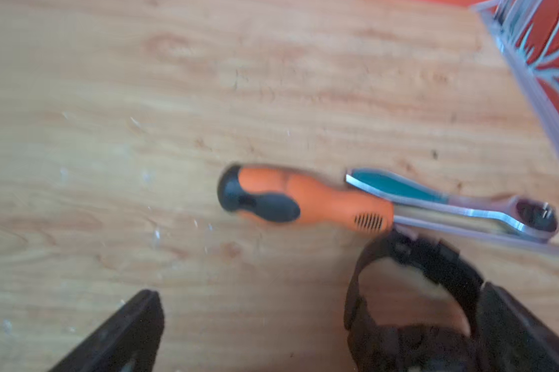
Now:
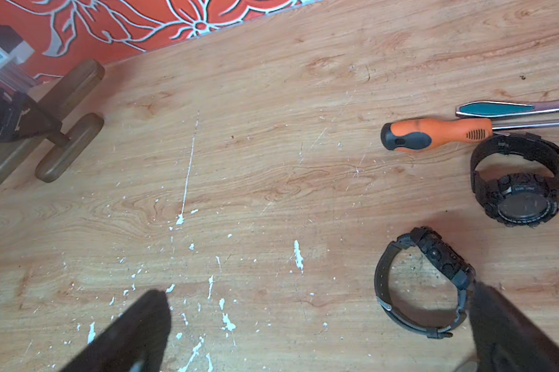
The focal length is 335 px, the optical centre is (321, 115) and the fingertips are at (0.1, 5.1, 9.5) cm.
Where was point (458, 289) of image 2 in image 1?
out of view
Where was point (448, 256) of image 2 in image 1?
out of view
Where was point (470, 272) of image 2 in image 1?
out of view
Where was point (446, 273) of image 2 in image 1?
out of view
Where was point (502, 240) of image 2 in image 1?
out of view
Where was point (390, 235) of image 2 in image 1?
out of view
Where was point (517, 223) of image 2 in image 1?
out of view
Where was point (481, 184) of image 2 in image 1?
[368, 327]
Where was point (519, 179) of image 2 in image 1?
[438, 340]
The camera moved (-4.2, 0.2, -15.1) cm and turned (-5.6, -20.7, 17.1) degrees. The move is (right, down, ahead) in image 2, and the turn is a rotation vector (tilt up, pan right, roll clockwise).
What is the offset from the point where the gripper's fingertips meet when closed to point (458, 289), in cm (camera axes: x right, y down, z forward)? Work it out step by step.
Same point in image 1: out of view, so can't triangulate
Depth ≈ 25.3 cm
Right of the camera ≈ 10.4 cm
Down from the camera ≈ 12.3 cm
Offset = (right, down, depth) - fingertips = (10.4, 12.3, 25.3) - (0.1, 5.1, 9.5) = (10.3, 7.2, 15.8) cm
Would closing now pinch that exact spot? no
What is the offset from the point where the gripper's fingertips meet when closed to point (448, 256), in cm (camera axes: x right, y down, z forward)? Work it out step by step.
Same point in image 1: out of view, so can't triangulate
Depth ≈ 25.5 cm
Right of the camera ≈ 9.7 cm
Down from the camera ≈ 10.0 cm
Offset = (right, down, depth) - fingertips = (9.7, 10.0, 25.5) - (0.1, 5.1, 9.5) = (9.6, 4.9, 16.0) cm
Would closing now pinch that exact spot? no
